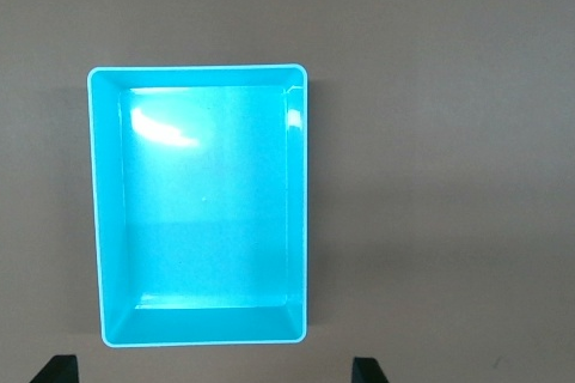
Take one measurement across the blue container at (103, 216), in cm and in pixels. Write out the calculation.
Real size ≈ 24.5 cm
Edge pixels: (94, 207), (307, 204)
Size in pixels = √((307 − 94)² + (207 − 204)²) = 213 px
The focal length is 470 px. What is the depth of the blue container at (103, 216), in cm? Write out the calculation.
Depth = focal length × real size ÷ size in pixels = 470 × 24.5 ÷ 213 = 54.1 cm
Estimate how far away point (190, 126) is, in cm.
61.2
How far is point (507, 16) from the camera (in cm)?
60.6
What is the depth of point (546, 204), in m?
0.64
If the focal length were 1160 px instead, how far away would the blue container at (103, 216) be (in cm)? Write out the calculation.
Depth = focal length × real size ÷ size in pixels = 1160 × 24.5 ÷ 213 = 133.4 cm
